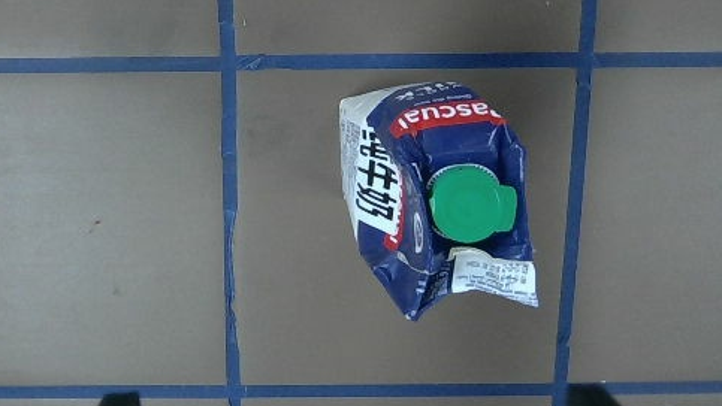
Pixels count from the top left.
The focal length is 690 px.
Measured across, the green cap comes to 3.5 cm.
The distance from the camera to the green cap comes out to 28.4 cm.
